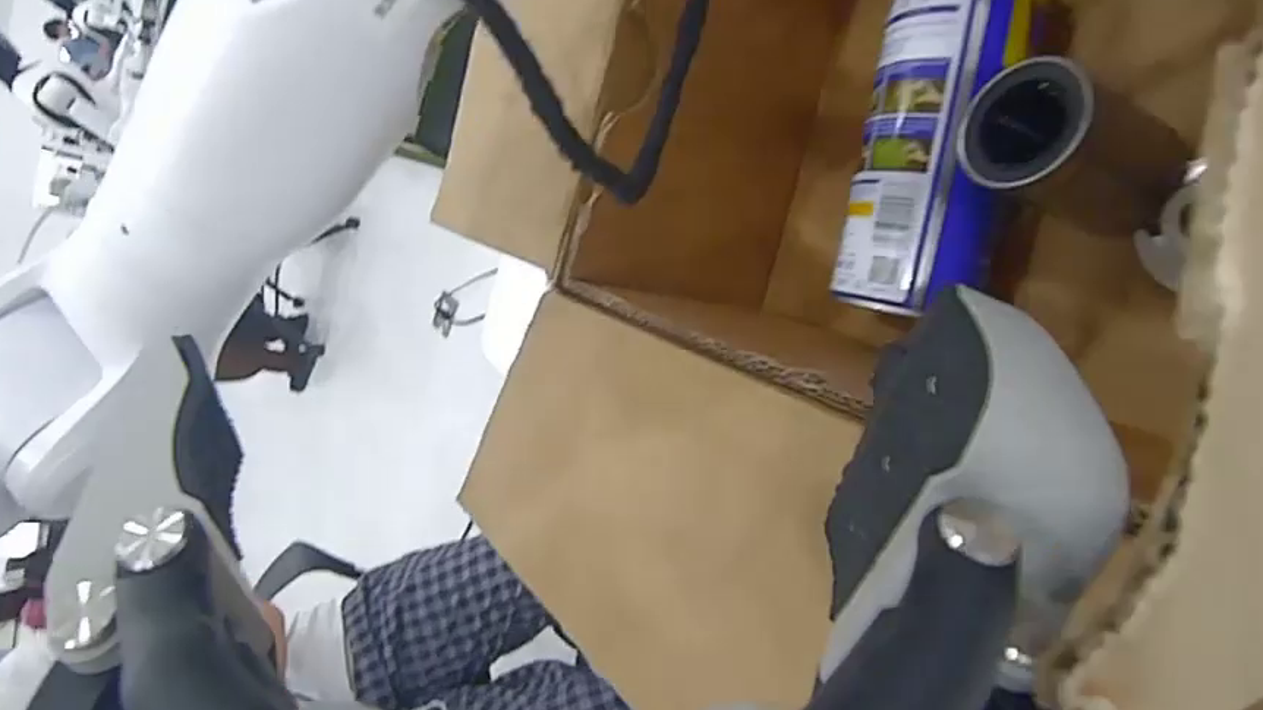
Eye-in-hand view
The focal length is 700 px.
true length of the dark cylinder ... 3.4 in
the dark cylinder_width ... 1.8 in
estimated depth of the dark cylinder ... 10.3 in
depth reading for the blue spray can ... 11.3 in
